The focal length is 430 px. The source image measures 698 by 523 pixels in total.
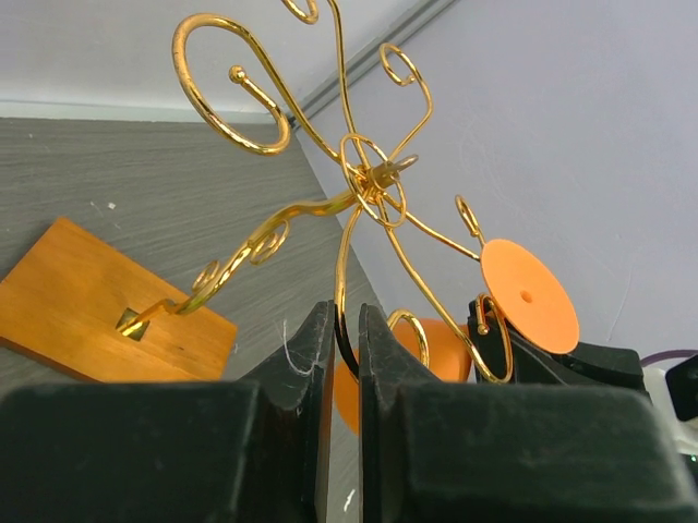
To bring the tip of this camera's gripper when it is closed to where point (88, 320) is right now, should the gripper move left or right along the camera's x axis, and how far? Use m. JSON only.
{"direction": "left", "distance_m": 0.230}

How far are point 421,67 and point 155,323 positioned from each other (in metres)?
0.565

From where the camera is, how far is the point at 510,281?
0.786 ft

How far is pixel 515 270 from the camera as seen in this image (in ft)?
0.814

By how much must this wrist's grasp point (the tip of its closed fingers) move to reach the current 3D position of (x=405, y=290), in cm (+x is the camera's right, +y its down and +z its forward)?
(10.9, 3.4, 67.1)

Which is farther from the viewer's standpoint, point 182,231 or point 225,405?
point 182,231

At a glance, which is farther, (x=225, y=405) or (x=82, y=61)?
(x=82, y=61)

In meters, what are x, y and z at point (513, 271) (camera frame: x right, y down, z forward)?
(0.094, 0.005, 0.246)

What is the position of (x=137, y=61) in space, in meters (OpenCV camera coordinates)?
(-0.237, -0.226, 0.473)

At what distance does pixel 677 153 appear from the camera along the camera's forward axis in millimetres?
566

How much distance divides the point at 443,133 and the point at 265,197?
31.2 centimetres

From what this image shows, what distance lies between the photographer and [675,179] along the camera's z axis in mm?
574

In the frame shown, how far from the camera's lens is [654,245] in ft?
1.989

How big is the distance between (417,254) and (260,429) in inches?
29.93

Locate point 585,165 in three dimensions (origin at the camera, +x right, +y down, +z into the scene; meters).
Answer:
(0.346, -0.145, 0.623)

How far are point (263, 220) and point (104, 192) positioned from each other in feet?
0.728

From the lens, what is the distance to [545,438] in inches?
1.27

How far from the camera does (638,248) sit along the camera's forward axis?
2.025ft

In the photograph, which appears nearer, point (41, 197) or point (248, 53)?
point (41, 197)

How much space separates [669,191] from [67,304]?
0.731 meters

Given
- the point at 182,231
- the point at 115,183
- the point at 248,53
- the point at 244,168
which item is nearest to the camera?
the point at 115,183

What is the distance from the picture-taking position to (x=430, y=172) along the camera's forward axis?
0.738 metres

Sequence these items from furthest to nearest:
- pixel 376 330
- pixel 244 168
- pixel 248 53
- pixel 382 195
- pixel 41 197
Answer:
pixel 244 168 → pixel 248 53 → pixel 41 197 → pixel 382 195 → pixel 376 330

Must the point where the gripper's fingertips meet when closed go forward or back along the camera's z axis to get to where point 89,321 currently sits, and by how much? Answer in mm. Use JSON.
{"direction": "forward", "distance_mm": 228}

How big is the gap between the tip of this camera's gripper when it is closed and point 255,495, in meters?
0.106

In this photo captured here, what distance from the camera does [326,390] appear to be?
98mm

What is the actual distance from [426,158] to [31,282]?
586 mm
